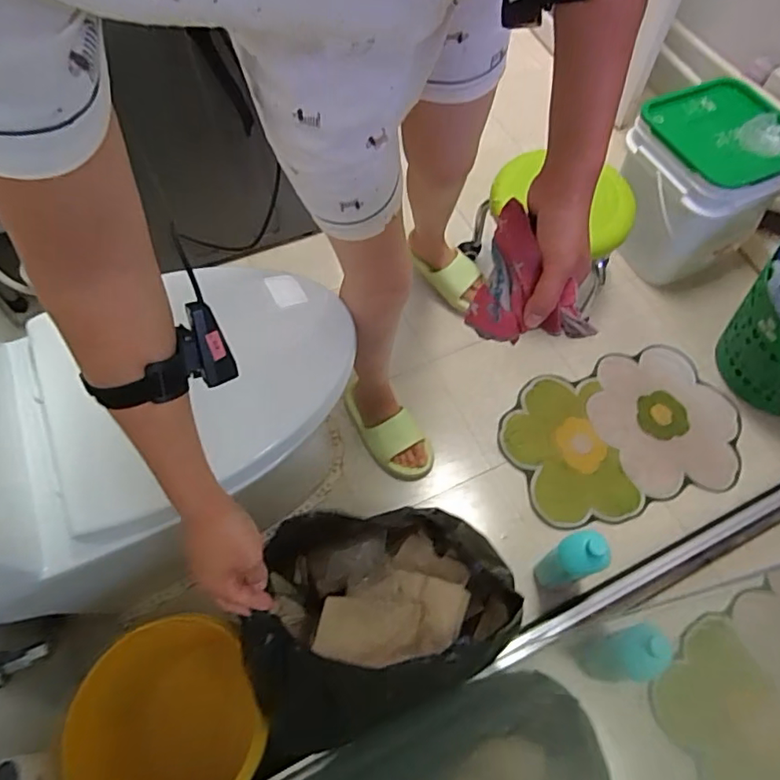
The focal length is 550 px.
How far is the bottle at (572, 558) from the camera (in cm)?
96.5
